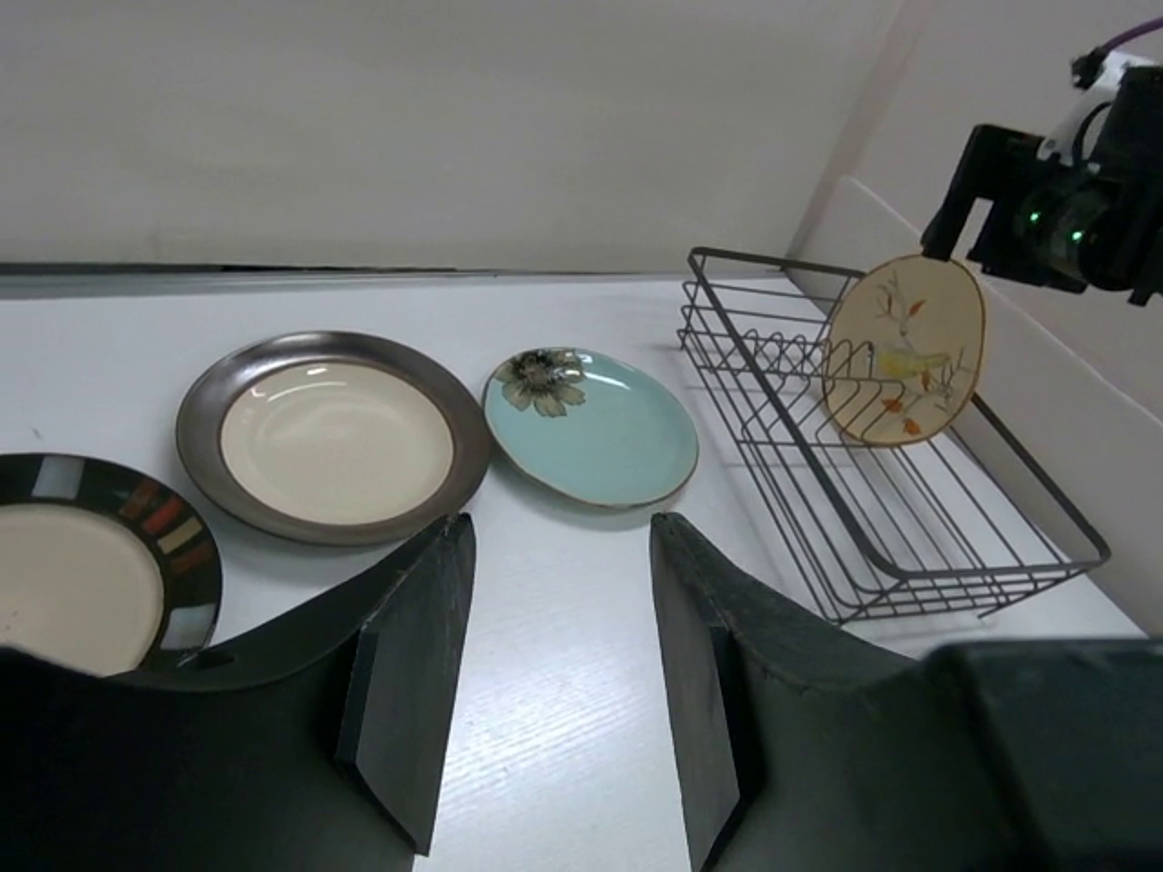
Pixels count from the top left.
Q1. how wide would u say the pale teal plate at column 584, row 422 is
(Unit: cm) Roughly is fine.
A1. Close to 20 cm.

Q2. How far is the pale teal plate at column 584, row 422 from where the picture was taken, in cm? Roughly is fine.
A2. Around 65 cm.

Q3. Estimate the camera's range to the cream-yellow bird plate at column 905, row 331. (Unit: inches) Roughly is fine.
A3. Roughly 28 in from the viewpoint.

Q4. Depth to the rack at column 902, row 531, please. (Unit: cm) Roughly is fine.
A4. Roughly 69 cm.

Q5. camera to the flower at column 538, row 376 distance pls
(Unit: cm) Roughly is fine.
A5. It's about 67 cm away.

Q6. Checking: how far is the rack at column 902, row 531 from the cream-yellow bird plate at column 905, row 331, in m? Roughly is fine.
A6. Roughly 0.20 m.

